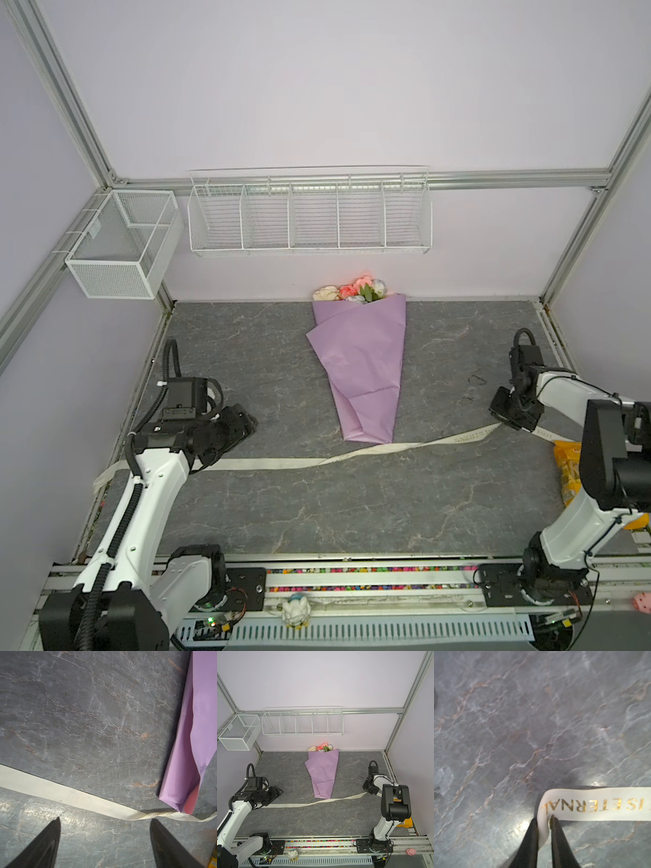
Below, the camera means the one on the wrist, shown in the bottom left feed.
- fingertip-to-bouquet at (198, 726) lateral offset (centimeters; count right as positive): 21.7
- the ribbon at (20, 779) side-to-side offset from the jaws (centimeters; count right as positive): -10.9
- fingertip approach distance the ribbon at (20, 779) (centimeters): 7.6
